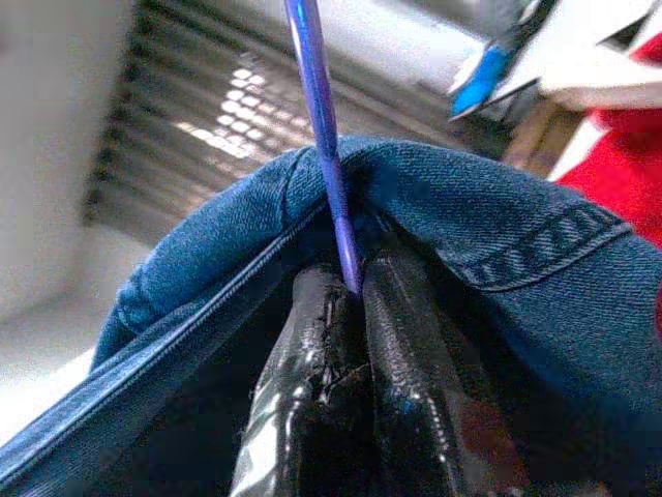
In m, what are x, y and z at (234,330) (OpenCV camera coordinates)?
(-0.024, 0.021, 0.100)

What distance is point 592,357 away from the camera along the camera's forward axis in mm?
76

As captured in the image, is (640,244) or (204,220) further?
(204,220)

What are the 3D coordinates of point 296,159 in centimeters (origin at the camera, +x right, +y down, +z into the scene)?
(-0.8, -1.9, 9.8)

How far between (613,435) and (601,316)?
0.024m

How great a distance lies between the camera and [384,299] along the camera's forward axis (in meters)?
0.072

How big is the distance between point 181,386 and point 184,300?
0.075ft

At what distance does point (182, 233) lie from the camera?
11.3cm

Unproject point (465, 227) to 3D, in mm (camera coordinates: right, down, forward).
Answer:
(28, -3, 86)

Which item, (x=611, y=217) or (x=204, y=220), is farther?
(x=204, y=220)

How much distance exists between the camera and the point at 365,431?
0.201 feet

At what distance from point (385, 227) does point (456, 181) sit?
0.062 feet

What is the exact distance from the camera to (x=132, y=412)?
3.54 inches

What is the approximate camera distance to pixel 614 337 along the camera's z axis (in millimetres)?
74

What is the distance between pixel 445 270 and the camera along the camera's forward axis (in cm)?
9.5

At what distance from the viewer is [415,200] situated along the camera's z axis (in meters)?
0.088

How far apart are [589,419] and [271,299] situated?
7.2 cm

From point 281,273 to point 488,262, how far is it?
0.048m

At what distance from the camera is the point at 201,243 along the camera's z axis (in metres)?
0.108

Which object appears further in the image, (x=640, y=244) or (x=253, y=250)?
(x=253, y=250)
